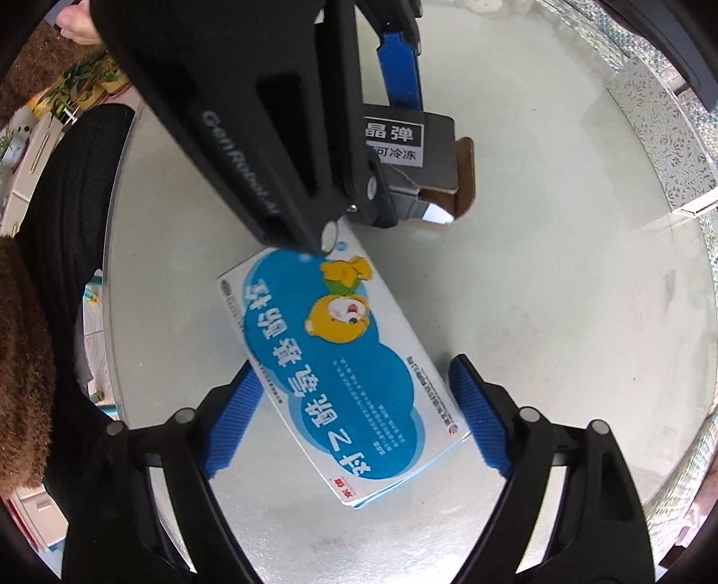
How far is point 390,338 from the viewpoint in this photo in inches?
3.71

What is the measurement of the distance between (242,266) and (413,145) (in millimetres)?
85

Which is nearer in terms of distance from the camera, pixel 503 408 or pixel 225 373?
pixel 503 408

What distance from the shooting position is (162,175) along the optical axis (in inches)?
5.44

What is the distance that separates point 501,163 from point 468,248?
64 millimetres

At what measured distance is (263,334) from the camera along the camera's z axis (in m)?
0.095

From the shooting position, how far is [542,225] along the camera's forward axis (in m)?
0.131

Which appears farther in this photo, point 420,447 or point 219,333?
point 219,333

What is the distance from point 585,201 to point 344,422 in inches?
7.82

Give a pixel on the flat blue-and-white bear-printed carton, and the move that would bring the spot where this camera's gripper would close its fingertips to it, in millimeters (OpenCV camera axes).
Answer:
[341,373], offset (-7, -7, -38)

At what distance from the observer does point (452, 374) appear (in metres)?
0.109

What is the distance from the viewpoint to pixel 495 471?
108mm

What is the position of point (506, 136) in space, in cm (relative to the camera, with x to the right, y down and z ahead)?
(9.6, -9.9, 14.2)

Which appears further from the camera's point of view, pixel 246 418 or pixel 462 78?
pixel 462 78

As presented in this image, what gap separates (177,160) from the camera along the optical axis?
5.50 inches

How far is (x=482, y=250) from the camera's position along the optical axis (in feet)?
0.421

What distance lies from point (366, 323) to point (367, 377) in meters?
0.019

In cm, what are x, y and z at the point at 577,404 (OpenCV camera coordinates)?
(12.8, 6.8, 11.3)
